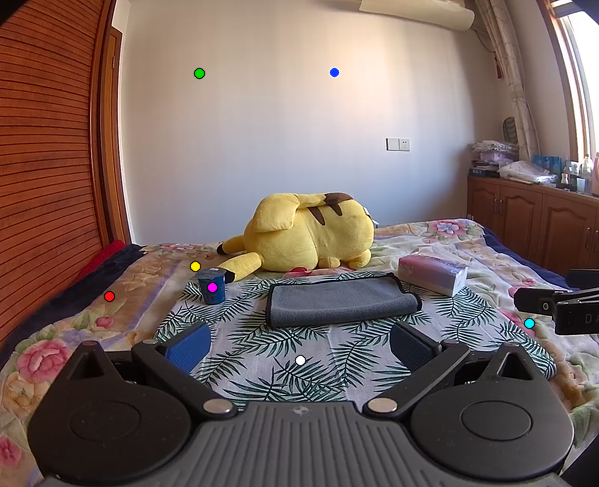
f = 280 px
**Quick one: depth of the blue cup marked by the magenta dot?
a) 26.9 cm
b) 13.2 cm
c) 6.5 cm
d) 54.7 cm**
d)

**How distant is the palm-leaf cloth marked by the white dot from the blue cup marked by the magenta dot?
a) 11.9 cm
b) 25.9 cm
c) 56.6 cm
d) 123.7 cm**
b)

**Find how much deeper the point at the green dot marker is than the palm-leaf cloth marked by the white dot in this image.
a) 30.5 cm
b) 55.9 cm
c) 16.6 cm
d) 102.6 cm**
d)

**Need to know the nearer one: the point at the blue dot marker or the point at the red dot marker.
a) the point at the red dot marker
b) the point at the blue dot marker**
a)

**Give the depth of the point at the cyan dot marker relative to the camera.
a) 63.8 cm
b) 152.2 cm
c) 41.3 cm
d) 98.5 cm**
c)

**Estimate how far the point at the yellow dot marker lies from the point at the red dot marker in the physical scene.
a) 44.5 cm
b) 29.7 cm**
b)

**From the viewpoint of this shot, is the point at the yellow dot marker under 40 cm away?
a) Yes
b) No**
b)

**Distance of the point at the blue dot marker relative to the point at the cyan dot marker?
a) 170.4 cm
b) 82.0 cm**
a)

